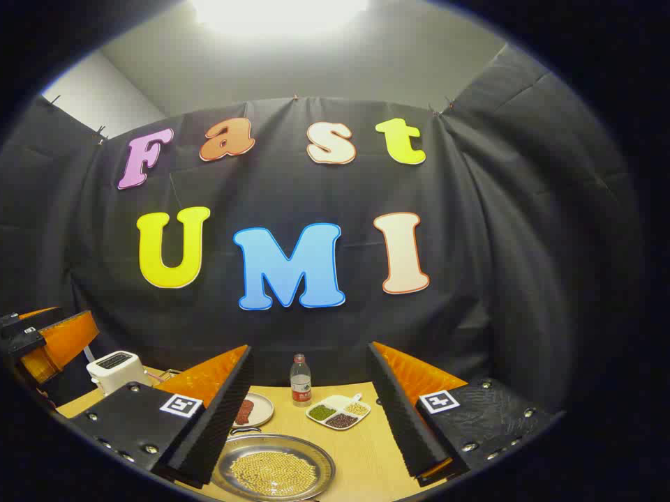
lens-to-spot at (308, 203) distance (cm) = 71
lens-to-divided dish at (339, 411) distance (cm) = 49
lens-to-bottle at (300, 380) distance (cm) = 53
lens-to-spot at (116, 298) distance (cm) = 52
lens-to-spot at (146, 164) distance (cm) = 61
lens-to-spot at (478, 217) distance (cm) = 76
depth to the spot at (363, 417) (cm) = 46
